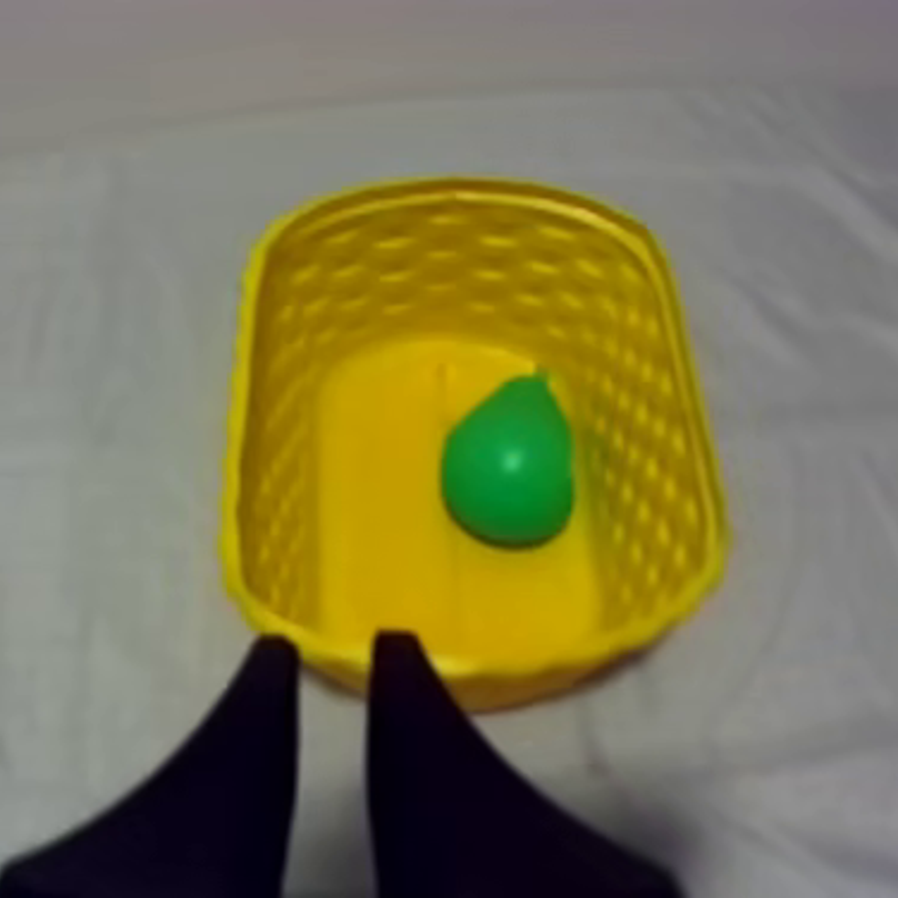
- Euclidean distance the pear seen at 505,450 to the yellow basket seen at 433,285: 10 cm
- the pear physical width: 6 cm
